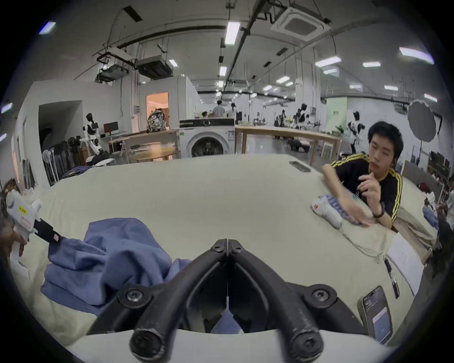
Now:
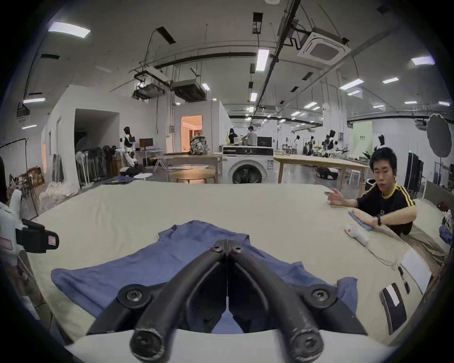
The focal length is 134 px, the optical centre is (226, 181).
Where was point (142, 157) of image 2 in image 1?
[108, 142]
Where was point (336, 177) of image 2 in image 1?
[307, 149]
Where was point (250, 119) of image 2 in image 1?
[219, 94]
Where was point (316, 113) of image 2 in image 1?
[290, 89]
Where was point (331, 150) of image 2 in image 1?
[302, 123]
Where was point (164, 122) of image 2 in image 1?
[129, 103]
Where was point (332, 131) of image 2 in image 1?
[304, 105]
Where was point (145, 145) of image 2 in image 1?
[110, 130]
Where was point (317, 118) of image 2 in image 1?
[291, 94]
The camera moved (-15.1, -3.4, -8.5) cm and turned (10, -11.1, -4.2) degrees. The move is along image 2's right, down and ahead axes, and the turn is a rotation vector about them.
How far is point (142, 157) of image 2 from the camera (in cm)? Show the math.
Same point in image 1: (108, 142)
Lens distortion: too large to triangulate
Depth by eye ≈ 495.0 cm
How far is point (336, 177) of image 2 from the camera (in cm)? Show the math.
Same point in image 1: (307, 149)
Lens distortion: too large to triangulate
Depth by eye ≈ 328.4 cm
